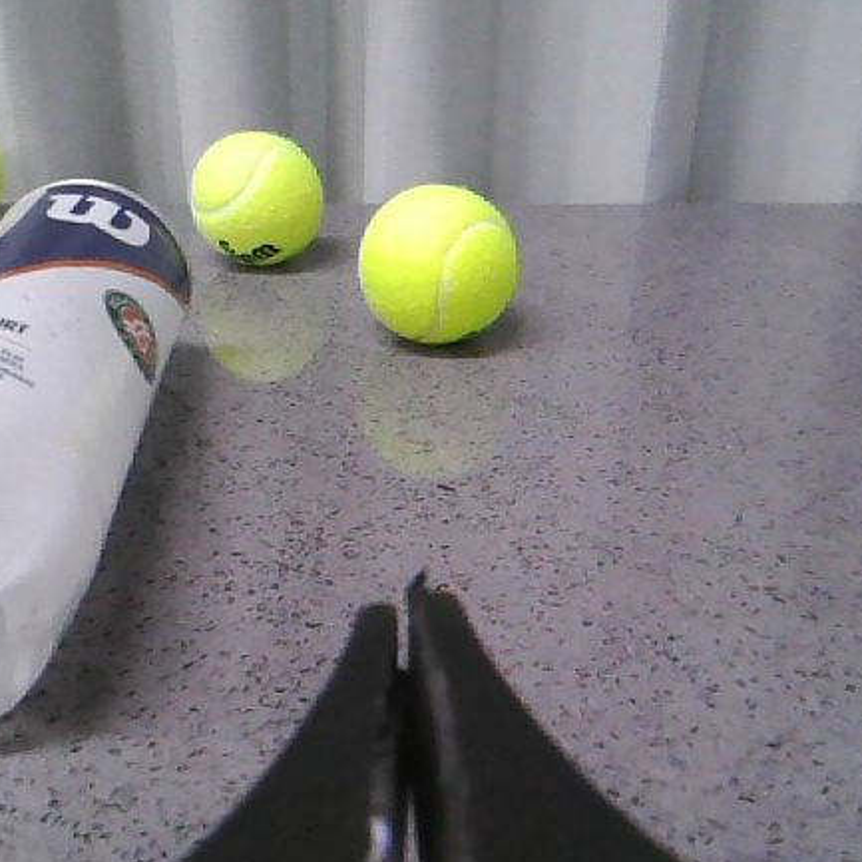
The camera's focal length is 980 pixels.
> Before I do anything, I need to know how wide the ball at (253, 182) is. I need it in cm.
Roughly 6.7 centimeters
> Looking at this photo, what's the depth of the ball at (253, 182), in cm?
Roughly 48.6 centimeters
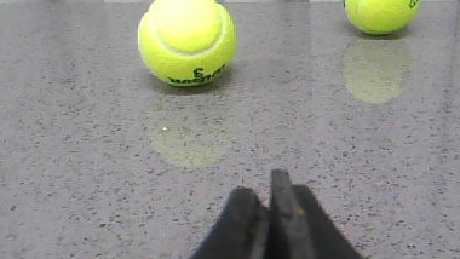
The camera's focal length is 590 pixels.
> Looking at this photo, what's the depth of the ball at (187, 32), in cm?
Roughly 40.1 centimeters
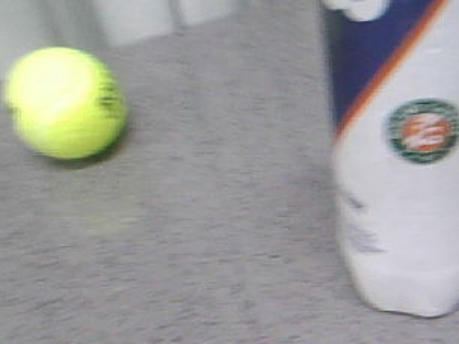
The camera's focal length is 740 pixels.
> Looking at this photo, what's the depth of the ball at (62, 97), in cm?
Roughly 44.1 centimeters
